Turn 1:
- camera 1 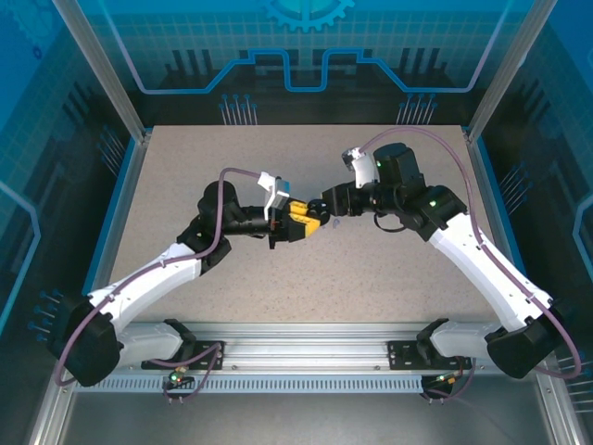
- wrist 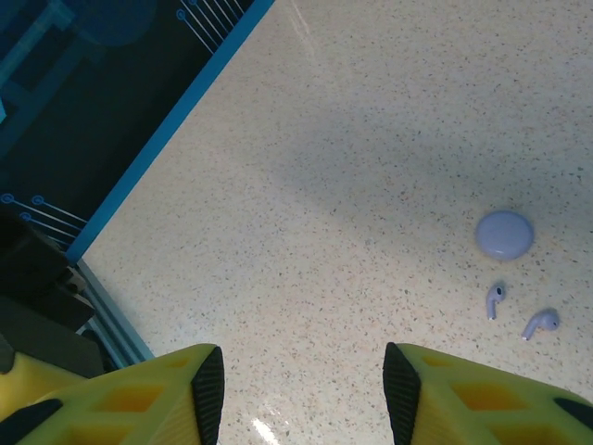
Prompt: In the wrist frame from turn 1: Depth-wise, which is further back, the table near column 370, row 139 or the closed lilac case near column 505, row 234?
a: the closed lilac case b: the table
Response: b

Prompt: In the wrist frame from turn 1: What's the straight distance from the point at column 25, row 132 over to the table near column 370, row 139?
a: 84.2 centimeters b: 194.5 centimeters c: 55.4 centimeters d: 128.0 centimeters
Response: c

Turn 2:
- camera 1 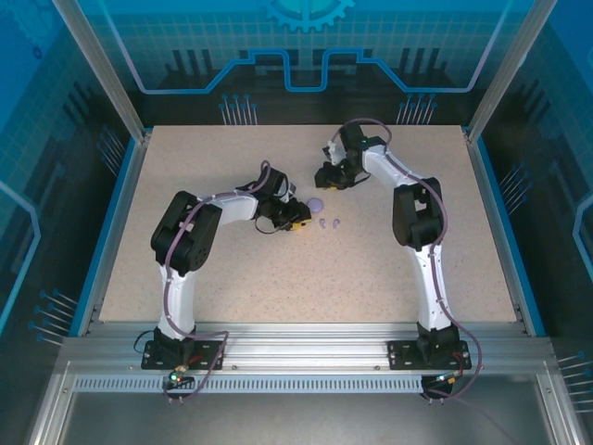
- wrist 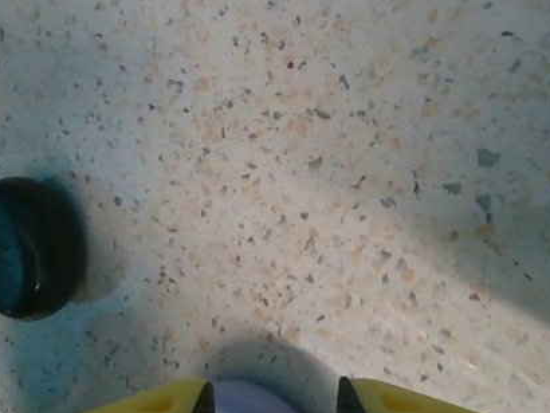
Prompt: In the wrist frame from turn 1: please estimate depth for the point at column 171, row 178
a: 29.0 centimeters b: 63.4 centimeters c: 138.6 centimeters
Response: b

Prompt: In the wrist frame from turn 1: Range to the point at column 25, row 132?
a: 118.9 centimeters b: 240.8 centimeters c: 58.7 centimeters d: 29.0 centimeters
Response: c

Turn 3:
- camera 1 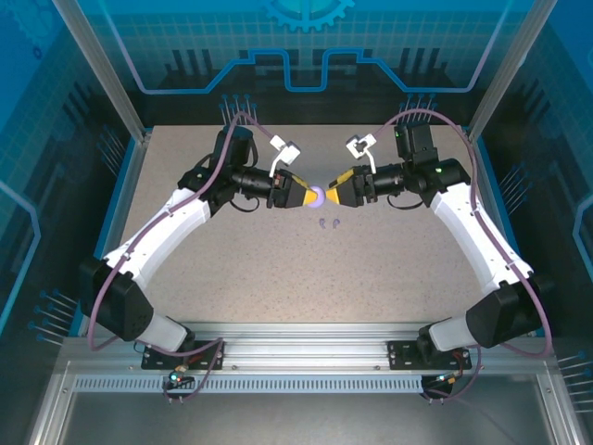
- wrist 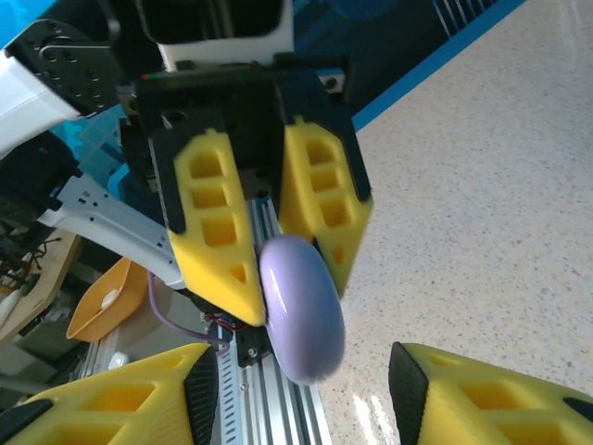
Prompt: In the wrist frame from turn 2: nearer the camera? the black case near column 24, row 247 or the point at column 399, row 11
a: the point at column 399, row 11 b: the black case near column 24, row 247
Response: a

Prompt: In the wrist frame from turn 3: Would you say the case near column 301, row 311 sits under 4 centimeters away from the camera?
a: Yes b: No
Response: b

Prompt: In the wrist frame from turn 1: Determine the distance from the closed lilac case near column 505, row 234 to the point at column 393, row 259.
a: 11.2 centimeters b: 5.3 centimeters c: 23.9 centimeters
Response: a

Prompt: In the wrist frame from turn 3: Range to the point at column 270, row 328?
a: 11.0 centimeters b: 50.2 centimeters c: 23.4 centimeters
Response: a

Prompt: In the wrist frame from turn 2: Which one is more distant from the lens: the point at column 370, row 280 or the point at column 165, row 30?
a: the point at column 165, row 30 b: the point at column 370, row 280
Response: a

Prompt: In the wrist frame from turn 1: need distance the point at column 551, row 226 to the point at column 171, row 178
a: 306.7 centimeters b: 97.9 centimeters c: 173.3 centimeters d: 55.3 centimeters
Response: d

